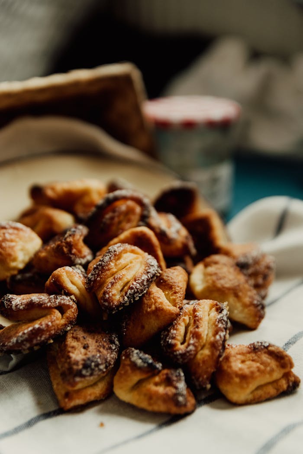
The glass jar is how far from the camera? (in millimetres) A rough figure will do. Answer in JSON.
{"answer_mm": 527}

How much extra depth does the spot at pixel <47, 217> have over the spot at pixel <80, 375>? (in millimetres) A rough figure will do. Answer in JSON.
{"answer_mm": 69}

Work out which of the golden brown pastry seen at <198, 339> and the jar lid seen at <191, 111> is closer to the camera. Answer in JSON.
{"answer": "golden brown pastry"}

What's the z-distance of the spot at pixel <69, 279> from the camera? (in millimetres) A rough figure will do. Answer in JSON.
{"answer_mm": 356}

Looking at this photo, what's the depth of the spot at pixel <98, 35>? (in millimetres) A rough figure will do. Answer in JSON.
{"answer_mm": 665}

